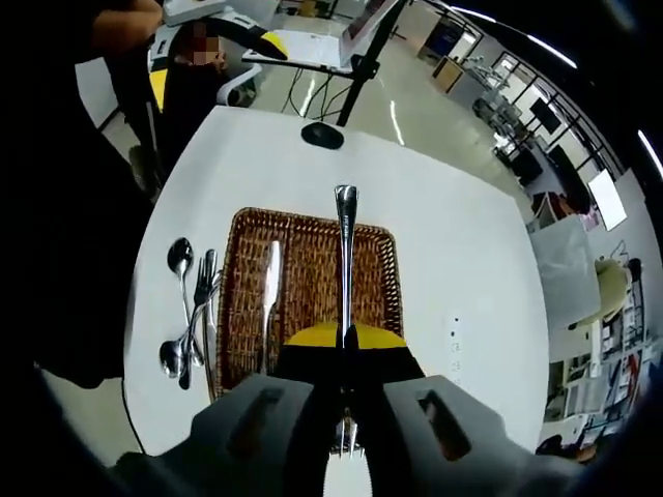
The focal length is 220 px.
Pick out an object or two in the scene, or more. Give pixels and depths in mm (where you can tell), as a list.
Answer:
- fork handle [346,249]
- knife [269,301]: 292 mm
- tray [388,311]: 328 mm
- loose utensils [171,360]

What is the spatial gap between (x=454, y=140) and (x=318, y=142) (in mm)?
2883

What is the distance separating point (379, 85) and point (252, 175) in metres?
3.087

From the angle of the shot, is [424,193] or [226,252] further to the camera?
[424,193]

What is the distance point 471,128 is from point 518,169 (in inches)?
45.86

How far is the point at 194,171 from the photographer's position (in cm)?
34.4

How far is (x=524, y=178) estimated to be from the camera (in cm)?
285.3

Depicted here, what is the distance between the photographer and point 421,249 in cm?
43.2

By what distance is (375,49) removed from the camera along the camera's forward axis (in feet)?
1.521

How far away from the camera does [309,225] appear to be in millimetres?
342

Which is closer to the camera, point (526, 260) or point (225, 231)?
point (225, 231)

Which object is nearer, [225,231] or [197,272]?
[197,272]

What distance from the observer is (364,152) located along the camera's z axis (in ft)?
1.670

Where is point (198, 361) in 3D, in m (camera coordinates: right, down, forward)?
(-0.201, 0.183, 0.216)

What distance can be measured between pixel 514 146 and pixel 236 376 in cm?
504.6

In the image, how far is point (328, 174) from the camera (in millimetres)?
443

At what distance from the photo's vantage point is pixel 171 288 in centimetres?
24.9

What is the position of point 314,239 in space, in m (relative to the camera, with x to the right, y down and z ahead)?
(-0.046, 0.013, 0.362)
